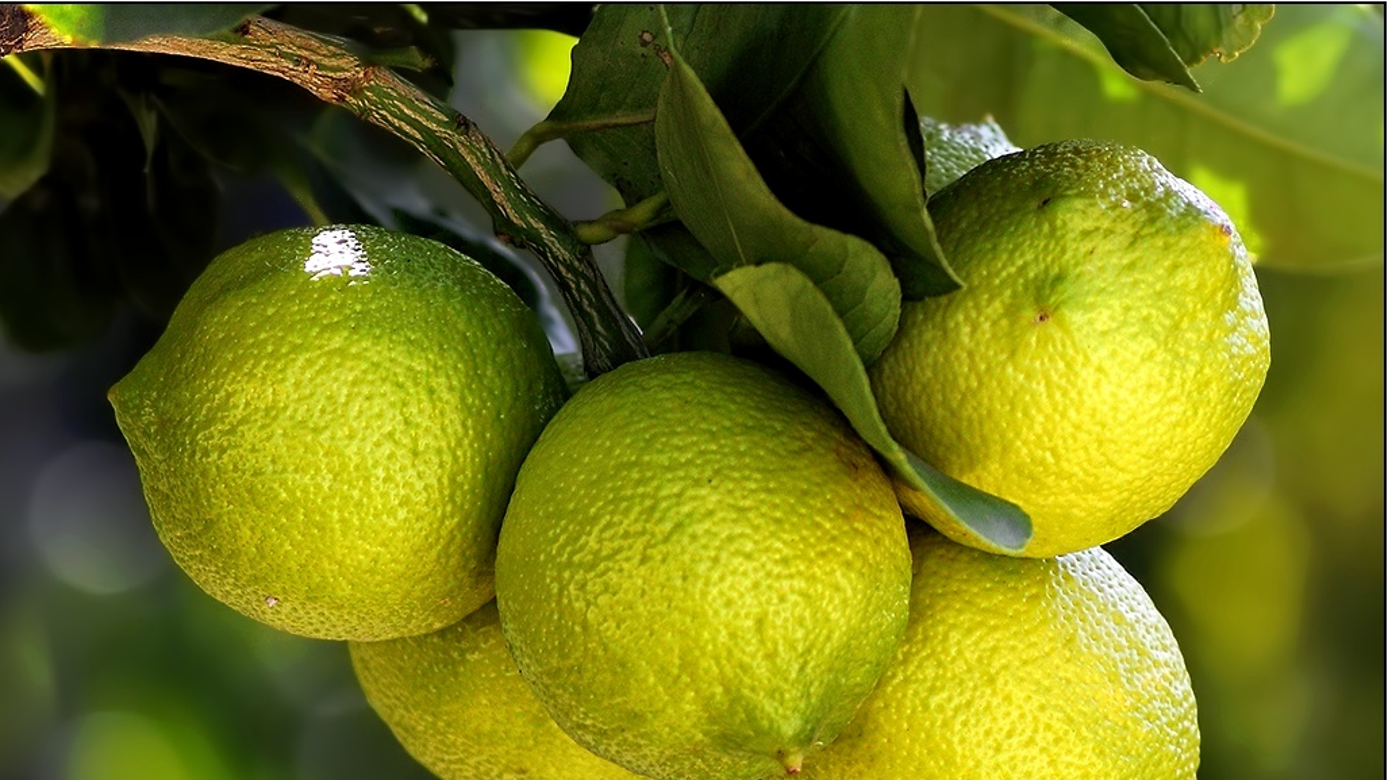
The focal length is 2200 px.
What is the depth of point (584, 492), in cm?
31.3
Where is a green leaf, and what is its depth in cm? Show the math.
Pixel: (853, 395)
Edge pixels: (739, 268), (1012, 550)
Apparent size = √((1012 - 739)² + (550 - 268)²) = 392 px
True size ≈ 5.4 cm
Distance from the camera = focal length · true size / apparent size = 2200 · 5.4 / 392 = 30.3 cm
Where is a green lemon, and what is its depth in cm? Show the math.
Pixel: (341, 430)
Edge pixels: (191, 576), (493, 277)
Apparent size = √((493 - 191)² + (576 - 277)²) = 425 px
True size ≈ 6.4 cm
Distance from the camera = focal length · true size / apparent size = 2200 · 6.4 / 425 = 33.1 cm
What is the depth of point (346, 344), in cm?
32.6
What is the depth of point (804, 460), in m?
0.313
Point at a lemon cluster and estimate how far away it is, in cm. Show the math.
Pixel: (745, 534)
Edge pixels: (145, 477), (1142, 591)
Apparent size = √((1142 - 145)² + (591 - 477)²) = 1003 px
True size ≈ 14.9 cm
Distance from the camera = focal length · true size / apparent size = 2200 · 14.9 / 1003 = 32.7 cm
